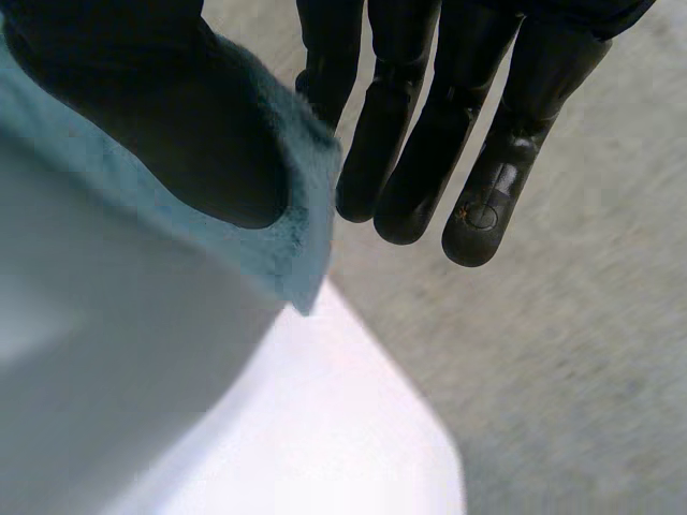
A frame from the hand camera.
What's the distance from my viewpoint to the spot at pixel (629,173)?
56.7cm
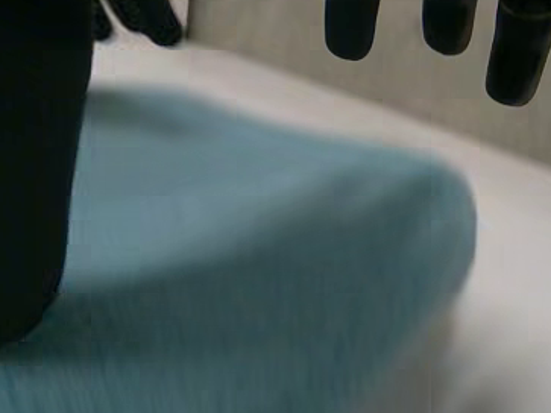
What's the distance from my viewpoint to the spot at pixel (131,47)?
76.8cm
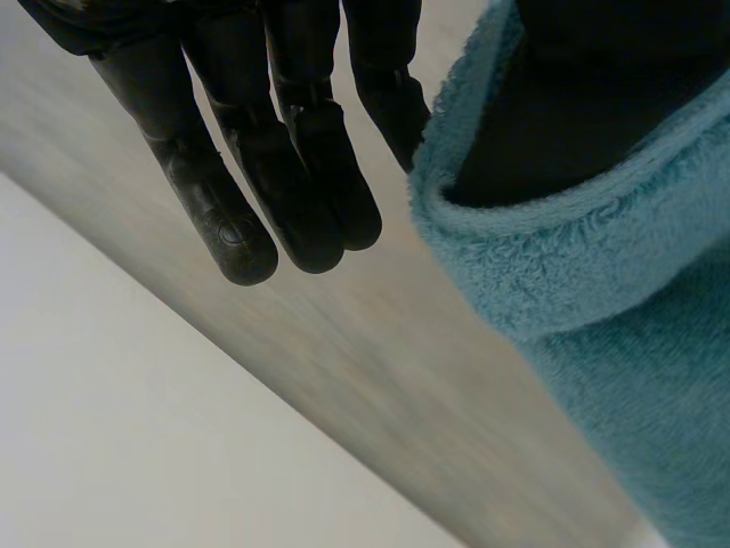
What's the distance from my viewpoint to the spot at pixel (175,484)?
57.7cm
